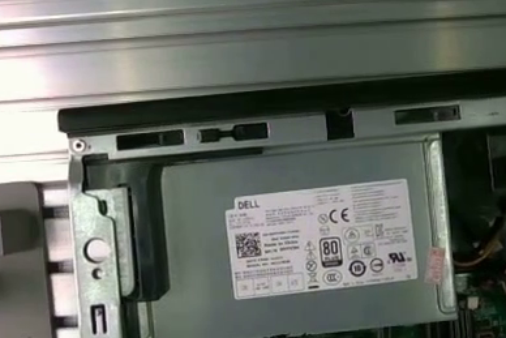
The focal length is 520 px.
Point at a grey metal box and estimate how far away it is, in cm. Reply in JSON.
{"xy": [200, 312], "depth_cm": 21.3}
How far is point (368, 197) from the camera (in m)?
0.21
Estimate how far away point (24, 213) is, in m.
0.36
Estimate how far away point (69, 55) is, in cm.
37.1
